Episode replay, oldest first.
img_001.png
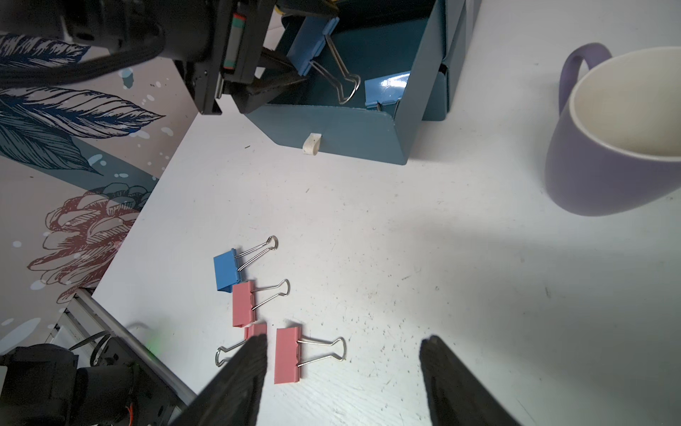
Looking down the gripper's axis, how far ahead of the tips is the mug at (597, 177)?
about 0.097 m
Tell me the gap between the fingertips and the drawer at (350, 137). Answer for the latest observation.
about 0.172 m
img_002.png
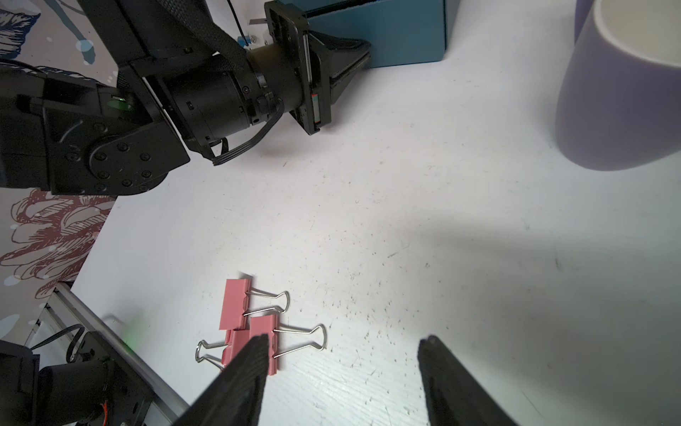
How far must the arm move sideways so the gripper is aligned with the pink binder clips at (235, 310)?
left: 0.120 m
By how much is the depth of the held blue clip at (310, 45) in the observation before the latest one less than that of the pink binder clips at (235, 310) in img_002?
0.062 m
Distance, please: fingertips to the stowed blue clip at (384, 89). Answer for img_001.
about 0.237 m
